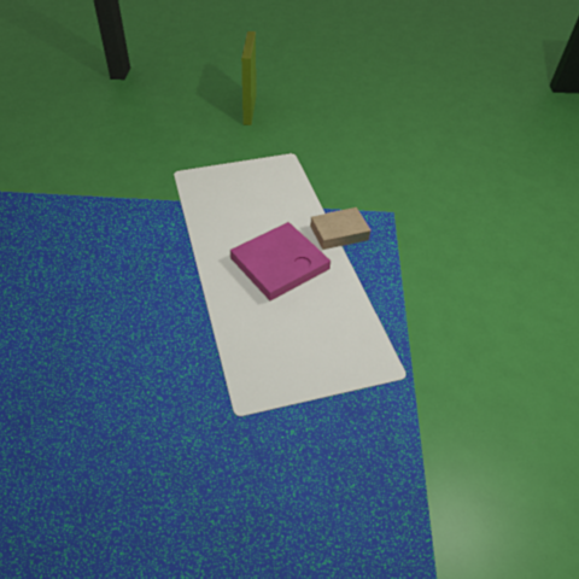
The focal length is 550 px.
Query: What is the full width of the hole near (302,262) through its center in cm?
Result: 3.1
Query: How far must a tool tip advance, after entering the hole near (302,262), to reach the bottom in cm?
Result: 0.4
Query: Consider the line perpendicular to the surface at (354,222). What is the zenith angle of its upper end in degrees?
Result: 0
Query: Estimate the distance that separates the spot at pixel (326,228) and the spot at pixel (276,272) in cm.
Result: 14.9
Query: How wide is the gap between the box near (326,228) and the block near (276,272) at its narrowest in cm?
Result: 2.0
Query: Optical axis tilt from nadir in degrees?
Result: 41
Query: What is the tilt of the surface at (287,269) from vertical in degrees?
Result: 89
